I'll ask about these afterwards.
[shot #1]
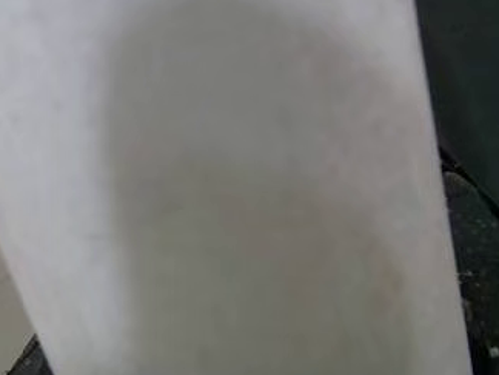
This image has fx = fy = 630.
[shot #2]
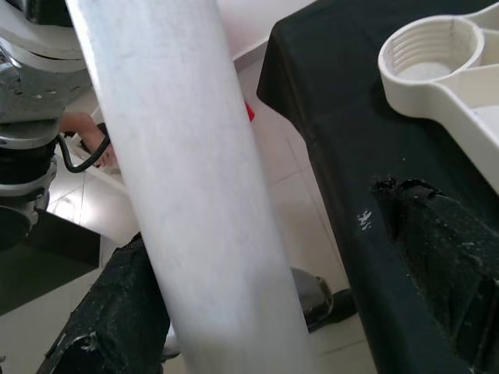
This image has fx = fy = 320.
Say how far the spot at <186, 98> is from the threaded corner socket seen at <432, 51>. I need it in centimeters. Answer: ~29.2cm.
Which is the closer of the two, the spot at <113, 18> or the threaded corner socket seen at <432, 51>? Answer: The spot at <113, 18>.
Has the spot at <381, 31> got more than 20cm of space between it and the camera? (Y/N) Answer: Y.
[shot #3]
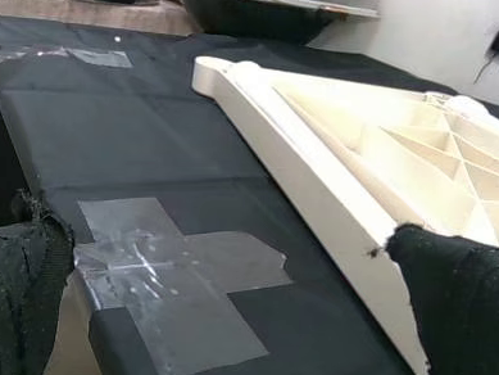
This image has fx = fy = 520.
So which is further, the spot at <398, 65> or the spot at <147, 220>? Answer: The spot at <398, 65>.
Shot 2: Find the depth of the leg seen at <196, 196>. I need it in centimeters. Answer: ~6.3cm.
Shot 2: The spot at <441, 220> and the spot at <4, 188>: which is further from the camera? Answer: The spot at <4, 188>.
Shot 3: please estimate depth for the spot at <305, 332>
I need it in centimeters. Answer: ~27.2cm.
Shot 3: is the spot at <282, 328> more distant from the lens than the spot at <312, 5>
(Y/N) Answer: N.
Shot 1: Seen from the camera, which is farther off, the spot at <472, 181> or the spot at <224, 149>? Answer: The spot at <472, 181>.
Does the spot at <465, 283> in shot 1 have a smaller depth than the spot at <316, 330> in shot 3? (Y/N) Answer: Y.
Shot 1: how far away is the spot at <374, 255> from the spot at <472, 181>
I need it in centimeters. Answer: ~4.0cm.
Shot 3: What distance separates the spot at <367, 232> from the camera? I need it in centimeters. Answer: ~31.6cm.
